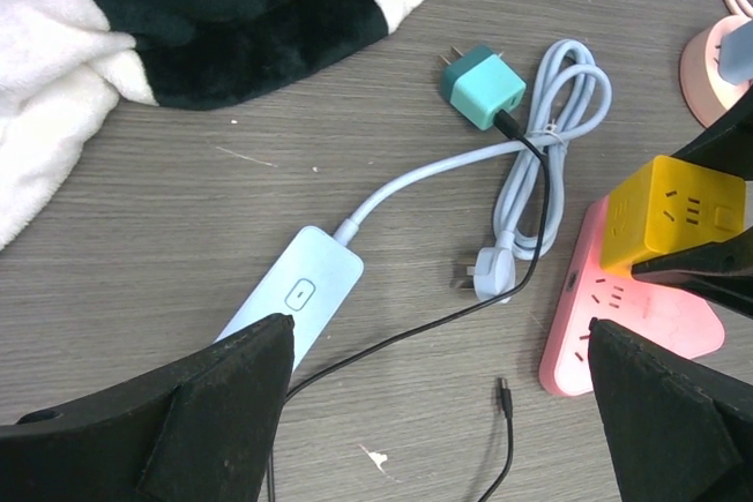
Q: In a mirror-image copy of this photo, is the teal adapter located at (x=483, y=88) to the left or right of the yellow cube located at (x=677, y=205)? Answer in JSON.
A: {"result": "right"}
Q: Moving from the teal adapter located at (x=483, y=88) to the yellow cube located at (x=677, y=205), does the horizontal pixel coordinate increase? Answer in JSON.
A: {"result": "yes"}
